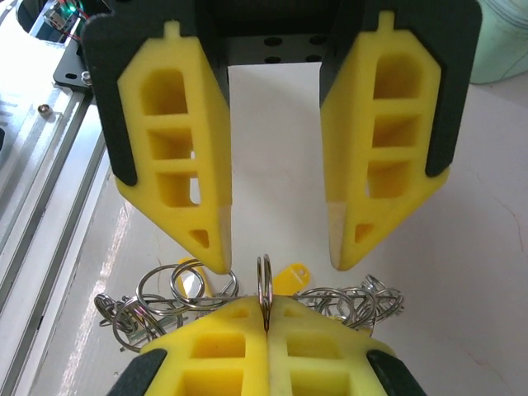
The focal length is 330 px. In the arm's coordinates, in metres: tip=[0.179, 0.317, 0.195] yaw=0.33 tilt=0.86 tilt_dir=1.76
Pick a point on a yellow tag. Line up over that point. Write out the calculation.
Yellow tag: at (290, 276)
Going straight down, the gripper lands at: (228, 323)
Error right in the image ≈ 0.051 m
Error up in the image ≈ 0.038 m
Image right, in the arm's axes = (cos(yaw), sin(yaw)) = (cos(0.33), sin(0.33)) = (0.946, 0.324)
Image up, in the arm's axes = (-sin(yaw), cos(yaw)) = (-0.324, 0.946)
Move = error right × image right + error up × image up = 0.051 × (0.946, 0.324) + 0.038 × (-0.324, 0.946) = (0.036, 0.052) m
Target = tip + move = (0.179, 0.317) + (0.036, 0.052) = (0.215, 0.369) m
Length of the move = √(0.036² + 0.052²) = 0.063 m
Lined up before moving (within 0.02 m)? 0.063 ≥ 0.02, so no
